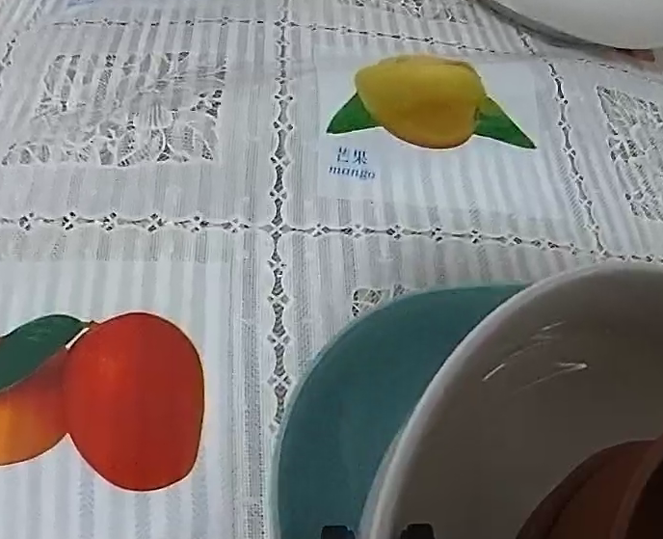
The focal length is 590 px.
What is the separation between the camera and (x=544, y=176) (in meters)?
0.230

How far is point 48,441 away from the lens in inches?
5.82

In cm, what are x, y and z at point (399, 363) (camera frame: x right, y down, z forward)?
(1.5, 2.1, 13.2)

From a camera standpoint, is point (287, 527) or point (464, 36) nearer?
point (287, 527)

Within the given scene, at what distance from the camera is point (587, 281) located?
4.06 inches

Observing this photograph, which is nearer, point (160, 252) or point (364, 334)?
point (364, 334)

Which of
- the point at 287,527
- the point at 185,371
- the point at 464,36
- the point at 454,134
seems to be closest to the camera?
the point at 287,527

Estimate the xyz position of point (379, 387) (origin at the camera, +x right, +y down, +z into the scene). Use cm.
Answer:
(1.0, 2.6, 12.9)

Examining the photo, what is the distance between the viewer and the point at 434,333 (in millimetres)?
138

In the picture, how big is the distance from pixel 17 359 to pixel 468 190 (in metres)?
0.165

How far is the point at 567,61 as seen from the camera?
0.271m

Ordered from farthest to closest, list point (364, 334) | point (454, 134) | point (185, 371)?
point (454, 134)
point (185, 371)
point (364, 334)

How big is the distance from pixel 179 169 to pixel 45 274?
0.191 ft

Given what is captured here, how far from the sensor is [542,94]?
0.822 ft

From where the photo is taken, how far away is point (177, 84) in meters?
0.226

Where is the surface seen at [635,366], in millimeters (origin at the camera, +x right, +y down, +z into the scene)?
(71, 20, 124)

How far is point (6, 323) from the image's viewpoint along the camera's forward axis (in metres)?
0.164

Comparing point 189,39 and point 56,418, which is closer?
point 56,418

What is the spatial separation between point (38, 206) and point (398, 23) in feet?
0.601

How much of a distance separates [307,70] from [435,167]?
0.224 feet

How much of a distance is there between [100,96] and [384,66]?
0.115 meters

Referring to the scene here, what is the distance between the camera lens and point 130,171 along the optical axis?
19.9 cm

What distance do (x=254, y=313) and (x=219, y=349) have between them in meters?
0.016
